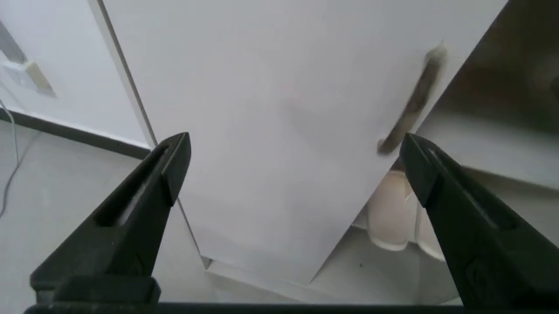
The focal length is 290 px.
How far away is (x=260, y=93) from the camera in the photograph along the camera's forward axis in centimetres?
26.8

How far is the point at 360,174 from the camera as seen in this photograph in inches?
12.69

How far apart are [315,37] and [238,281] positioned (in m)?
0.811

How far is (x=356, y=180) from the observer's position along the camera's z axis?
1.095 ft

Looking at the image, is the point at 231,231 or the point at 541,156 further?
the point at 231,231

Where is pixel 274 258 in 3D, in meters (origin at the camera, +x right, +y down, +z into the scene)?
(-0.008, 0.219, 0.608)

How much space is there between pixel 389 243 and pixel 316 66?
0.406 meters

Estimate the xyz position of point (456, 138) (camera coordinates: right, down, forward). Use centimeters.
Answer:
(23.7, -2.4, 38.1)

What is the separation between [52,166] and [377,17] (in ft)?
3.984

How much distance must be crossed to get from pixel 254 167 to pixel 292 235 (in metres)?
0.190

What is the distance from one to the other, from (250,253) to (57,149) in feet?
2.986

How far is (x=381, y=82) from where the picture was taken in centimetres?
22.9

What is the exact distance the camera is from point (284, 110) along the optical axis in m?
0.277

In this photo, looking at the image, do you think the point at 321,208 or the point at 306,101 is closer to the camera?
the point at 306,101

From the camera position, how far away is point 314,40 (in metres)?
0.216

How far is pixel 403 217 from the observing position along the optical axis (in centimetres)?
55.1

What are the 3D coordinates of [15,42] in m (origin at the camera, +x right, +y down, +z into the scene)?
(-0.713, -0.308, 0.772)

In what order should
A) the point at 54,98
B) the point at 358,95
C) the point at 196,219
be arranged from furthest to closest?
the point at 54,98
the point at 196,219
the point at 358,95

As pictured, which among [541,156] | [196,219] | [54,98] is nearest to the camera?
[541,156]

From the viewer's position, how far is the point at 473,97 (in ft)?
1.422

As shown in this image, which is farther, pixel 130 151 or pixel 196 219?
pixel 130 151

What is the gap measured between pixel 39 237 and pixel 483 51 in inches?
49.02

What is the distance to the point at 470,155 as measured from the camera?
1.209 ft
